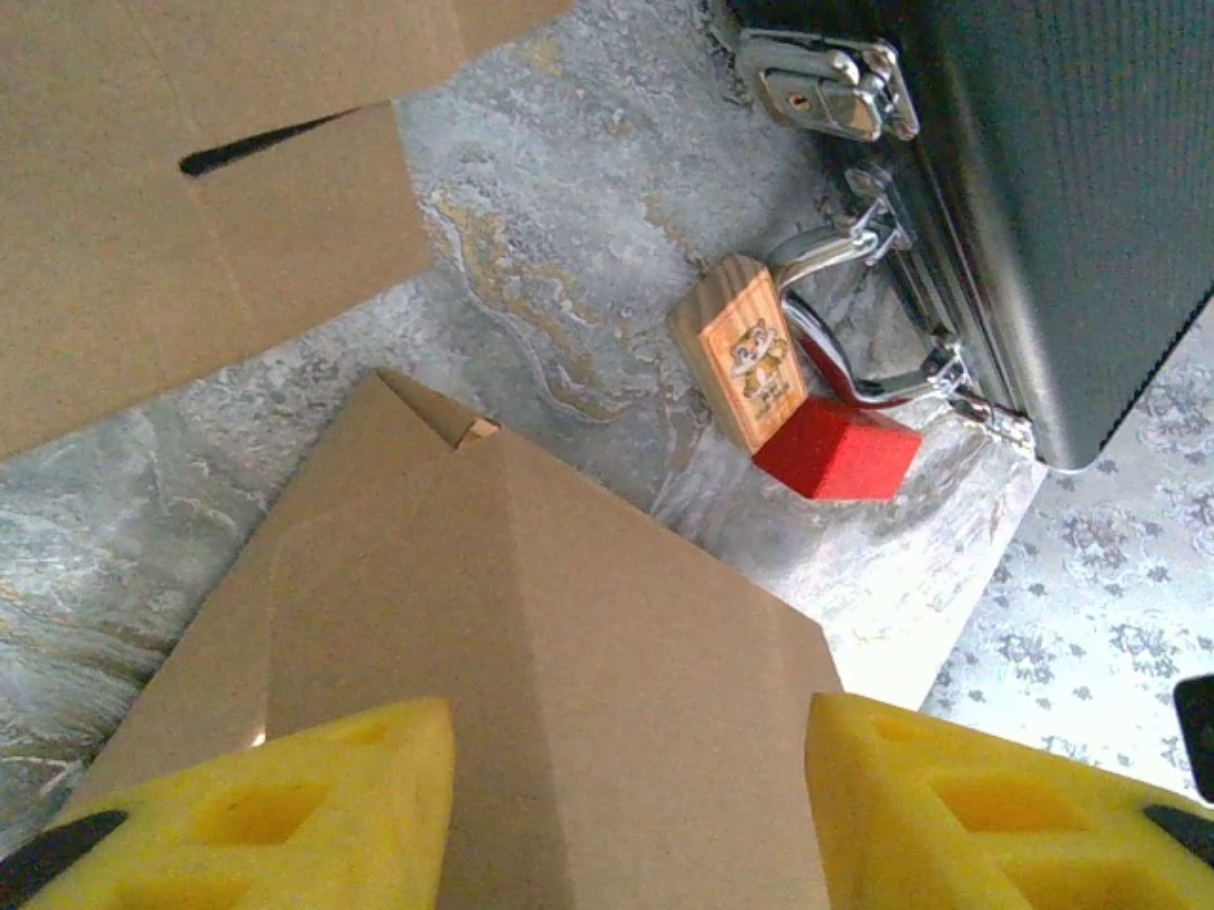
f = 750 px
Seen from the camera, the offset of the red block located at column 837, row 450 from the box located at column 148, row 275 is 15 cm to the right, 3 cm down and 13 cm forward.
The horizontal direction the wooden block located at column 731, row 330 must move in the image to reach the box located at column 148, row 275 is left.
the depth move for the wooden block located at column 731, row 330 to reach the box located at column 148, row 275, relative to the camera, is closer
